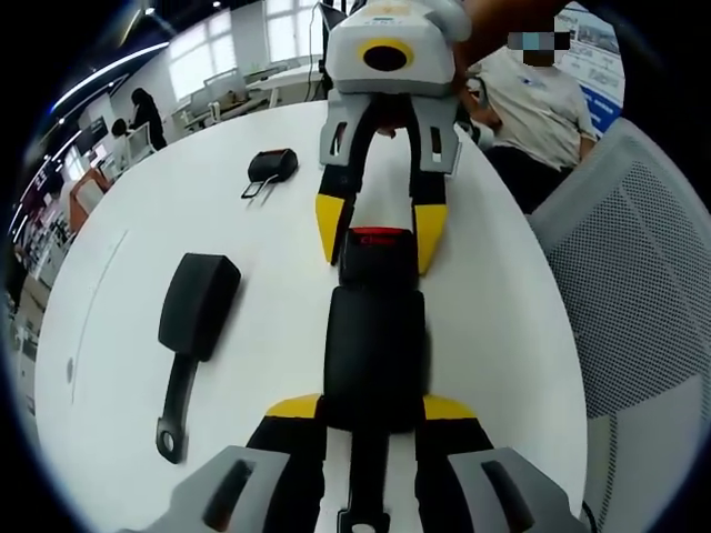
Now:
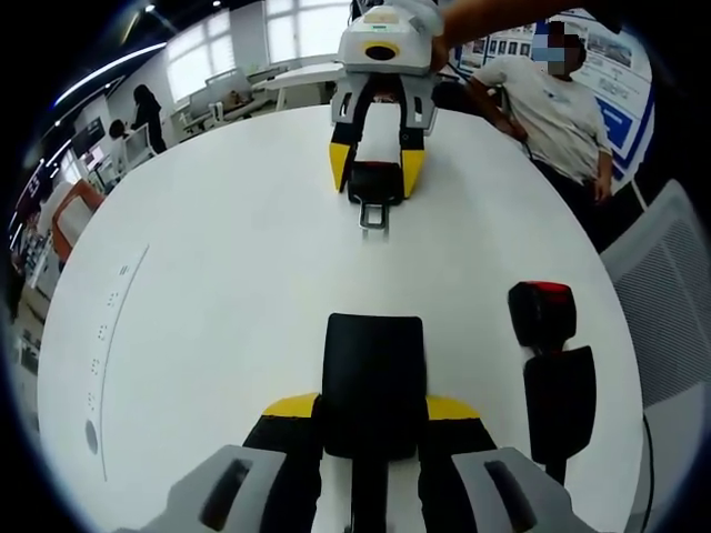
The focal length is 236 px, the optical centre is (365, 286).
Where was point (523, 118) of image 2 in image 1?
[498, 106]
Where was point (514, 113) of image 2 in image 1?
[490, 102]
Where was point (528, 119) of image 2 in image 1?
[502, 106]
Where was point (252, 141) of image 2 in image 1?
[215, 142]
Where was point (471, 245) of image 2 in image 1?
hidden
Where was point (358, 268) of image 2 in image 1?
[233, 225]
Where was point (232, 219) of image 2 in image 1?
[179, 202]
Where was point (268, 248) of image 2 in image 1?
[190, 218]
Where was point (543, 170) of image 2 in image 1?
[518, 157]
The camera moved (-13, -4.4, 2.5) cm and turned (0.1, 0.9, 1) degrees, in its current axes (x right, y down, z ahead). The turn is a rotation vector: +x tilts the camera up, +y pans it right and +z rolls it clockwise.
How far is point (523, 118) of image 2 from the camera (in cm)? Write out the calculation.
In image 1: (498, 106)
Lens distortion: too large to triangulate
Depth by eye ≈ 59.7 cm
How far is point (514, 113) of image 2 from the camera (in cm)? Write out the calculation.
In image 1: (490, 102)
Lens distortion: too large to triangulate
Depth by eye ≈ 62.8 cm
